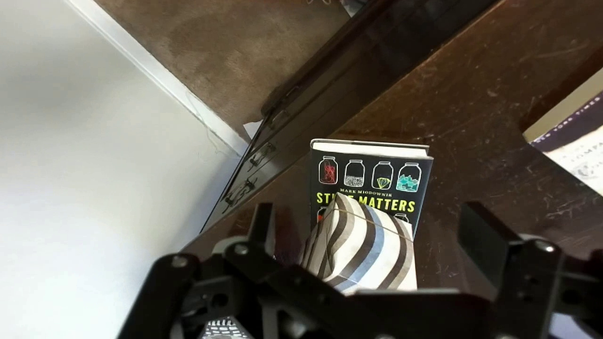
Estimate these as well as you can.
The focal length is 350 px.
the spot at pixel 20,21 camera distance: 95 centimetres
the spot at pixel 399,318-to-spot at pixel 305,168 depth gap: 40 centimetres
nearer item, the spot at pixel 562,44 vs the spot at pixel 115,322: the spot at pixel 562,44
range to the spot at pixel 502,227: 13 centimetres
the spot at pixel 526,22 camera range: 34 centimetres
